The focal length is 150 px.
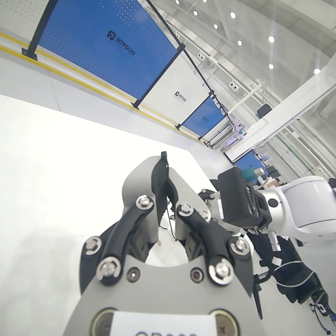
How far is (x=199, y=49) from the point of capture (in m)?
4.706

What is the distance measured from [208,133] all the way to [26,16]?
4382 millimetres

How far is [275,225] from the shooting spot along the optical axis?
0.229 m

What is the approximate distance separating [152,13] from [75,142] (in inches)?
97.55

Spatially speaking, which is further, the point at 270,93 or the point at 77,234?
the point at 270,93

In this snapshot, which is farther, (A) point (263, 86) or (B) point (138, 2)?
(A) point (263, 86)

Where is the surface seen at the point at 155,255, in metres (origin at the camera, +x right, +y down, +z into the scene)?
(-0.024, 0.169, 0.288)

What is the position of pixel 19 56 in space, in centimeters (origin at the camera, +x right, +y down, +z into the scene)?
(-140.0, -105.0, 128.3)

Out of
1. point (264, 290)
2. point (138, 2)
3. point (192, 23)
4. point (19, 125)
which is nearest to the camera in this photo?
point (19, 125)

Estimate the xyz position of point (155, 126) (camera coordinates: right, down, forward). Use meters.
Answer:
(-0.216, -0.771, 2.792)

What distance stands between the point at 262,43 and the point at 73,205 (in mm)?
5987

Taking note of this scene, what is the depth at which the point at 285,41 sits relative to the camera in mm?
3721

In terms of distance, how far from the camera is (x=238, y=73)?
5.043 metres

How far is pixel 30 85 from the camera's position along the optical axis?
1.192m

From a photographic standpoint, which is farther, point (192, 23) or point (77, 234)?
point (192, 23)

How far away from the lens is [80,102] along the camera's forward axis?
1.542 metres

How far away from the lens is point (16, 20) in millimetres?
1137

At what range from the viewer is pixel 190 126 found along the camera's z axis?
3908mm

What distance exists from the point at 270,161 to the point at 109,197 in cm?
655.0

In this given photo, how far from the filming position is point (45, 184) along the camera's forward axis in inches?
8.59

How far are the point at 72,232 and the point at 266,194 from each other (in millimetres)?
301

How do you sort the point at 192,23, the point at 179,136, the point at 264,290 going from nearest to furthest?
the point at 264,290 < the point at 179,136 < the point at 192,23

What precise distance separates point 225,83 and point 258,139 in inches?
88.65
